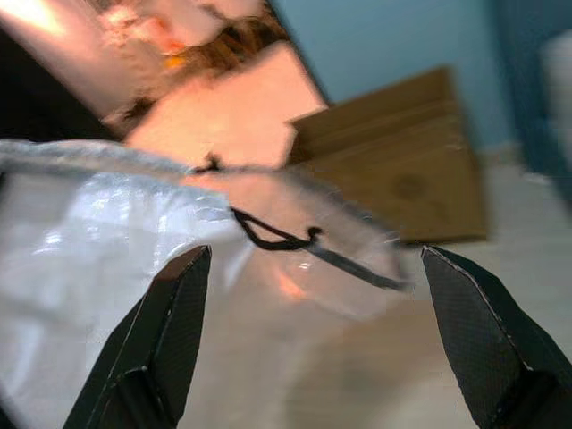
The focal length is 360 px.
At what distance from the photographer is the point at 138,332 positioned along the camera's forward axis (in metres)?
0.074

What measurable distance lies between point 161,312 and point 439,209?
889 millimetres

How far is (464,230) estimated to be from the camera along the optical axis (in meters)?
0.893

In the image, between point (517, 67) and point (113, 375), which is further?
point (517, 67)

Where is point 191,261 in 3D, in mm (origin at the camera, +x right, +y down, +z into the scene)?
(-25, 14, 97)

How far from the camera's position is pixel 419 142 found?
0.840 m

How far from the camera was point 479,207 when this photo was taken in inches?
33.80

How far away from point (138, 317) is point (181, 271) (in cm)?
1.6

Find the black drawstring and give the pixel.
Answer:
[286,239]

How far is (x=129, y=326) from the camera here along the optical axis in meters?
0.076

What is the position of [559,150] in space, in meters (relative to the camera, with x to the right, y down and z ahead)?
(0.604, -0.131, 0.800)

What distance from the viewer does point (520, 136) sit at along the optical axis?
904mm

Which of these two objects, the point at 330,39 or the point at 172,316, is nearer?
the point at 172,316

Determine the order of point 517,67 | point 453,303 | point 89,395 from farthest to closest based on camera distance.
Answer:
1. point 517,67
2. point 453,303
3. point 89,395

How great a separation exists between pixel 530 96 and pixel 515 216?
11.83 inches

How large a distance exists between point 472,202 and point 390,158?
0.717ft

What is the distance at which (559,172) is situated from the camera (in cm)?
80.7

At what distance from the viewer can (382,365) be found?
2.698 feet
